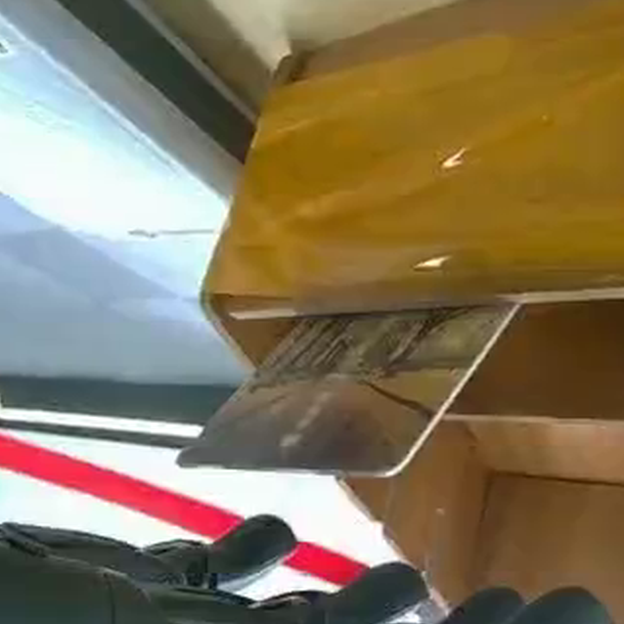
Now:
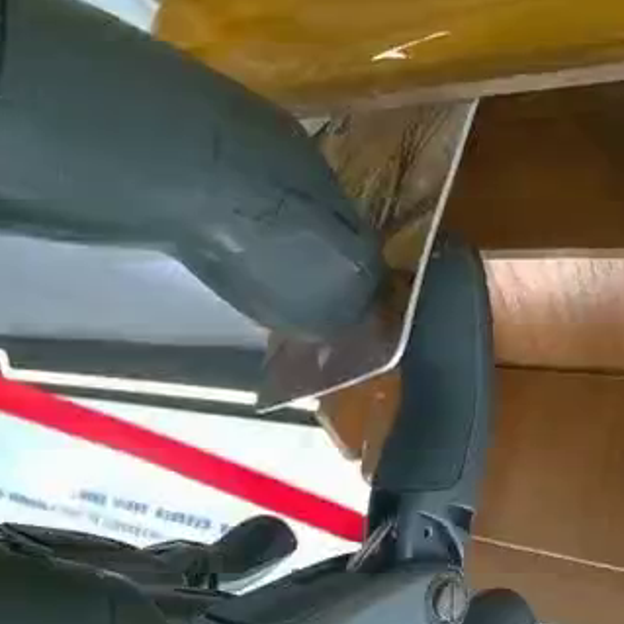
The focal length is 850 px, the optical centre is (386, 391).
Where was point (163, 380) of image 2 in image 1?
[154, 419]
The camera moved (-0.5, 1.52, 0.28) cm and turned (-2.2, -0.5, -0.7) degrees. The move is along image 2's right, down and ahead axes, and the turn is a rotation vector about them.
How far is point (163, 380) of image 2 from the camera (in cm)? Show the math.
Match in image 1: (154, 419)
Lens distortion: small
With the camera's turn undone = (154, 419) rotated by (2.2, 0.5, 0.7) degrees = (162, 384)
Disparity in y = 384 - 380 = 4 px, too small to triangulate
Depth ≈ 410.2 cm
